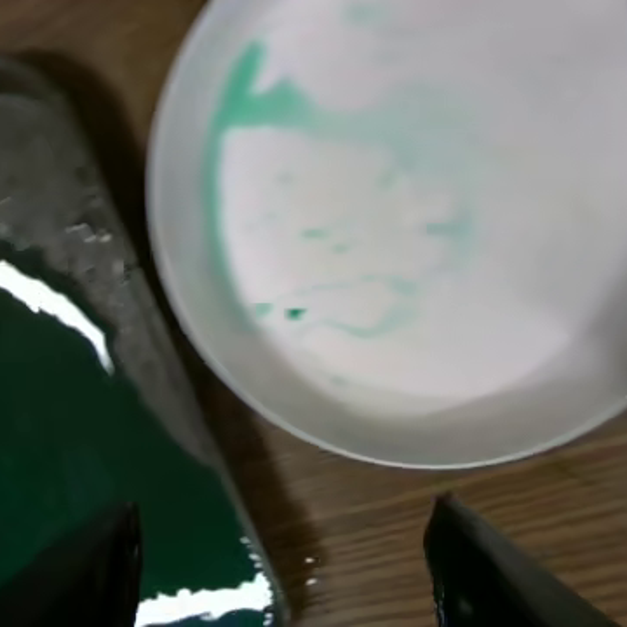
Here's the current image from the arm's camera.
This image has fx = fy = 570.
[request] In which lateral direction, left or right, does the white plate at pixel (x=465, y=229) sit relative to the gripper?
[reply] Right for the white plate at pixel (x=465, y=229).
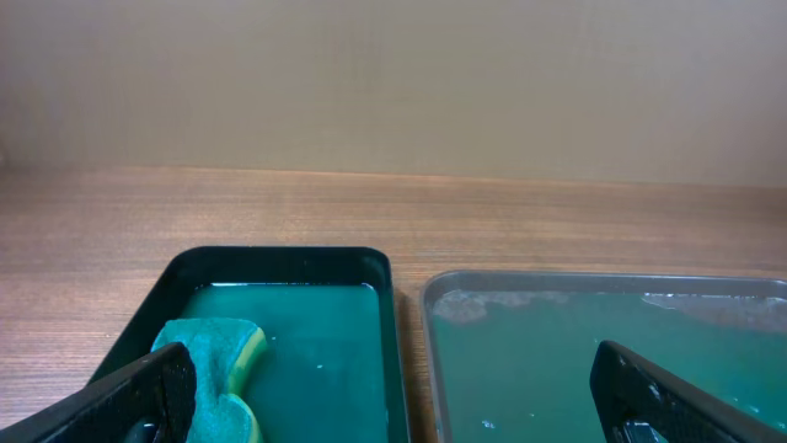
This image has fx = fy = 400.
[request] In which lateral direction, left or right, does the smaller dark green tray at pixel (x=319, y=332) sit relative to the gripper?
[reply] Left for the smaller dark green tray at pixel (x=319, y=332).
